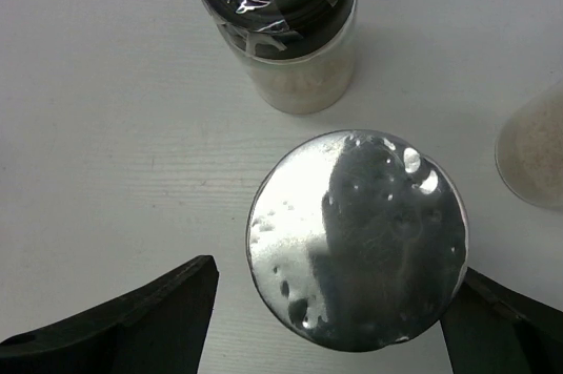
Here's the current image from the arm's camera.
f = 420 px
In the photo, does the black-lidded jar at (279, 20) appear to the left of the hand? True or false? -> True.
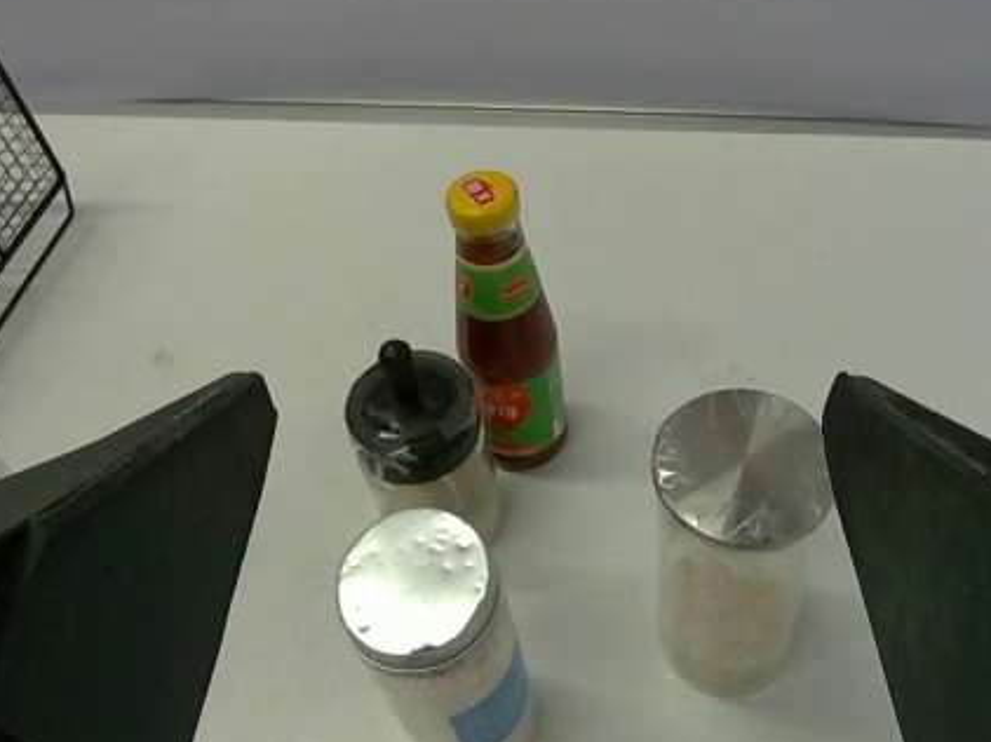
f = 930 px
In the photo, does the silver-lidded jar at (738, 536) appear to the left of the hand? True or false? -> False.
